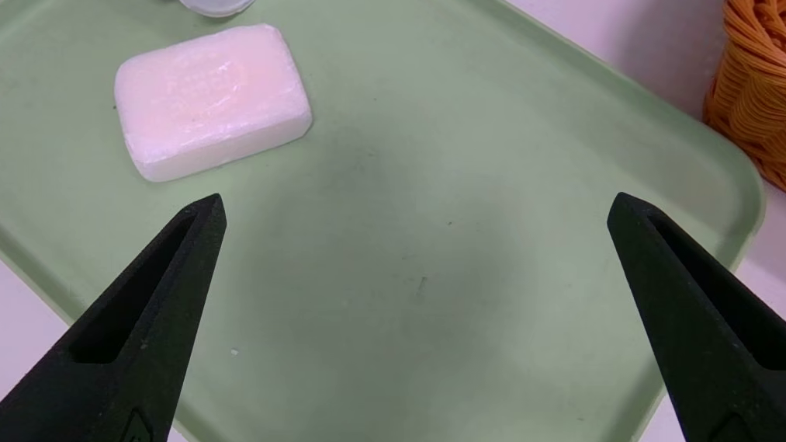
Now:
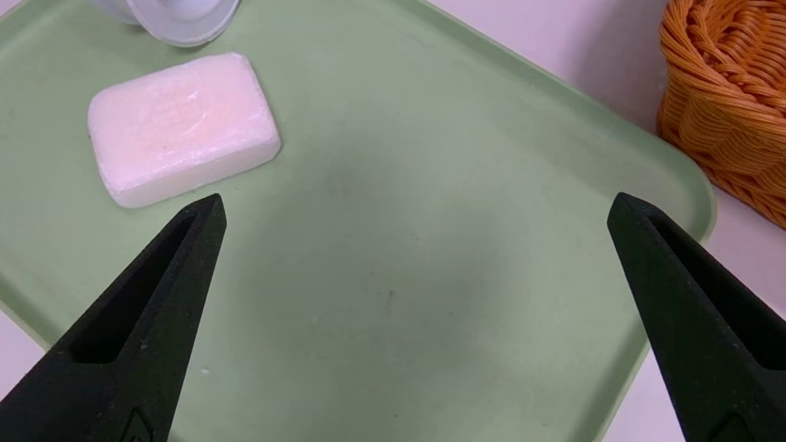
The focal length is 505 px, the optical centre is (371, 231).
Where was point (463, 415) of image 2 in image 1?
[495, 406]
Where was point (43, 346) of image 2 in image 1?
[64, 324]
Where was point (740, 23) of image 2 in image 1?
out of view
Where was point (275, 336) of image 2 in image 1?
[302, 319]
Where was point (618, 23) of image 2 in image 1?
[663, 6]
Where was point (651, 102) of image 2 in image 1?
[697, 89]
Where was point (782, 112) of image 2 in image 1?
out of view
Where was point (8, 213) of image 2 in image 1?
[31, 183]
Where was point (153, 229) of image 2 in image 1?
[178, 204]
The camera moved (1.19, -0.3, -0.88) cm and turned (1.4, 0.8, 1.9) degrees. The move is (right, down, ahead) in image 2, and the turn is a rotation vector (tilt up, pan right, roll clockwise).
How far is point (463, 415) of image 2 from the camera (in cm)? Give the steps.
Match in image 1: (495, 406)
Lens distortion: small
Without the rotation = (495, 406) rotated by (-1.4, -0.8, -1.9) degrees = (495, 415)
Parallax in x = 495 - 463 = 32 px
Pixels from centre = 495 - 371 = 124 px
Depth = (focal length × move right - pixels from centre × move ahead) / parallax = (505 × 1.19 - 124 × (-0.88)) / 32 = (600.95 - (-109.12)) / 32 = 710.07 / 32 = 22.2 cm
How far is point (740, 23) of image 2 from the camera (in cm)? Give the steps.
Match in image 1: out of view, so can't triangulate
Estimated depth ≈ 29.6 cm
